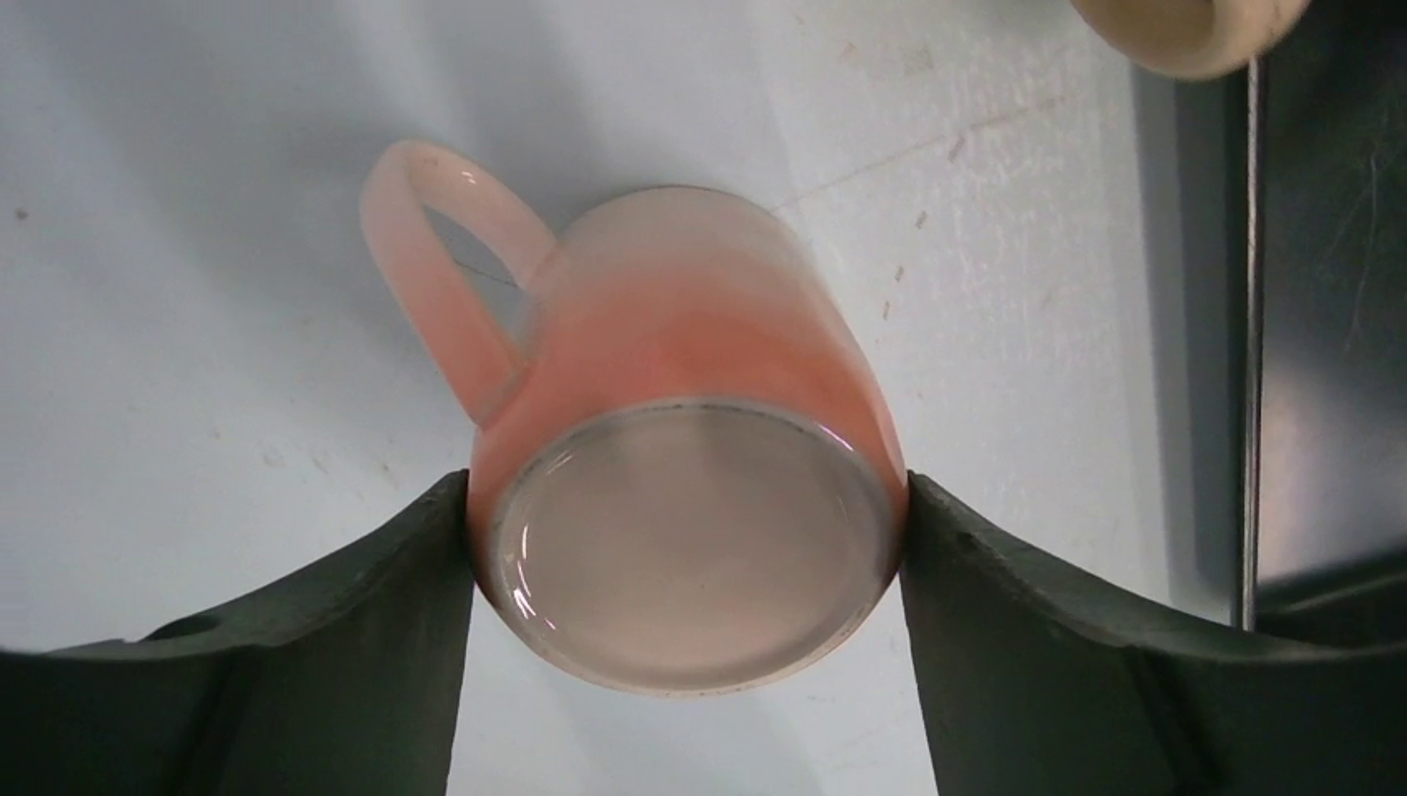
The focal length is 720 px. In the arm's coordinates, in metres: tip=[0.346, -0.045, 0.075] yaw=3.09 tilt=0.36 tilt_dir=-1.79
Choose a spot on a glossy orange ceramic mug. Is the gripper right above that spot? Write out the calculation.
Glossy orange ceramic mug: pixel (691, 493)
Going straight down, the gripper lands at: (701, 490)
Gap right in the picture ~ -0.003 m
Gap up in the picture ~ 0.020 m
Picture right, in the arm's axes = (cos(yaw), sin(yaw)) = (cos(3.09), sin(3.09)) = (-0.999, 0.052)
Picture up, in the arm's axes = (-sin(yaw), cos(yaw)) = (-0.052, -0.999)
Move = gap right * picture right + gap up * picture up = -0.003 * (-0.999, 0.052) + 0.020 * (-0.052, -0.999) = (0.002, -0.020) m
New position = tip + move = (0.346, -0.045) + (0.002, -0.020) = (0.348, -0.065) m
Distance to move = sqrt(0.002**2 + (-0.020)**2) = 0.02010 m
Lined up (within 0.02 m)? 0.02010 >= 0.02, so no
